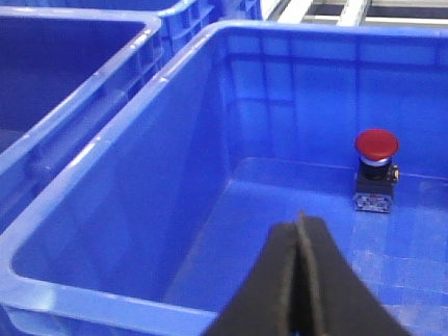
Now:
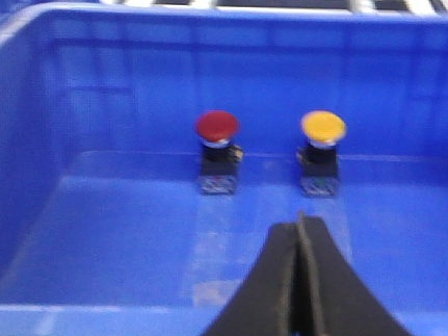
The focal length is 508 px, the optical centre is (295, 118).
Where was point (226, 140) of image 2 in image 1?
[385, 160]
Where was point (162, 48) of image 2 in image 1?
[326, 64]
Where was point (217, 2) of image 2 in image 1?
[366, 13]
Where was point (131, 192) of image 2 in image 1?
[288, 202]
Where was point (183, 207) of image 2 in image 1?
[338, 222]
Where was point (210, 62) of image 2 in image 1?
[372, 80]
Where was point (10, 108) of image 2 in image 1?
[193, 117]
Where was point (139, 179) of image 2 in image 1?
[295, 189]
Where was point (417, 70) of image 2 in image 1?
out of view
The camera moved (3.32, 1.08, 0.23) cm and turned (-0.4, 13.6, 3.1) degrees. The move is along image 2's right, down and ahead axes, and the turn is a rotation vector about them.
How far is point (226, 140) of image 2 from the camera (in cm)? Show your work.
Same point in image 1: (385, 160)
Lens distortion: small
Without the rotation = (385, 160) rotated by (0.4, -13.6, -3.1) degrees = (266, 154)
Shift in x = 266 - 226 = 40 px
Pixels from centre = 266 - 295 = -29 px
Depth = (focal length * move right - pixels from centre * move ahead) / shift = (508 * 3.32 - (-29) * 0.23) / 40 = (1686.56 - (-6.67)) / 40 = 1693.23 / 40 = 42.3 cm
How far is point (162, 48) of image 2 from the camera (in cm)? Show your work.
Same point in image 1: (326, 64)
Lens distortion: small
Without the rotation = (326, 64) rotated by (0.4, -13.6, -3.1) degrees = (201, 61)
Shift in x = 201 - 162 = 39 px
Pixels from centre = 201 - 295 = -94 px
Depth = (focal length * move right - pixels from centre * move ahead) / shift = (508 * 3.32 - (-94) * 0.23) / 39 = (1686.56 - (-21.62)) / 39 = 1708.18 / 39 = 43.8 cm
